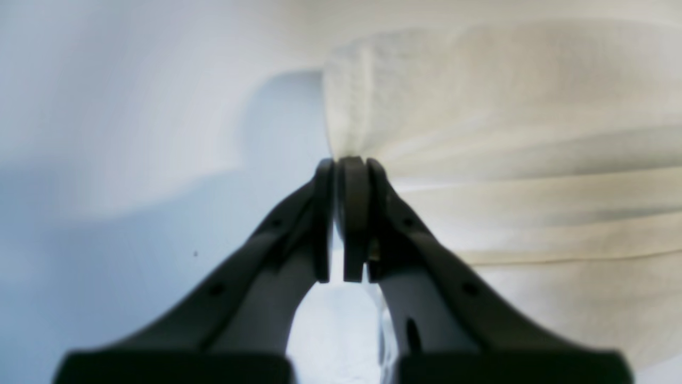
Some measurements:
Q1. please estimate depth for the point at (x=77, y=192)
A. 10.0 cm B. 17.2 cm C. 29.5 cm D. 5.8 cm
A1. B. 17.2 cm

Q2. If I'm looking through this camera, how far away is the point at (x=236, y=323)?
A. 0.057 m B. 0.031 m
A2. A. 0.057 m

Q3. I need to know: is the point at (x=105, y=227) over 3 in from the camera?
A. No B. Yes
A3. B. Yes

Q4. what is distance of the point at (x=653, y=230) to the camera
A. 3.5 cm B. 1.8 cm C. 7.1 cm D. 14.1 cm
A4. D. 14.1 cm

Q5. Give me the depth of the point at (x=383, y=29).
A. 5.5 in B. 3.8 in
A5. A. 5.5 in

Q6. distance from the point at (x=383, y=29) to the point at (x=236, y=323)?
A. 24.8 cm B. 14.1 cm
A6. B. 14.1 cm

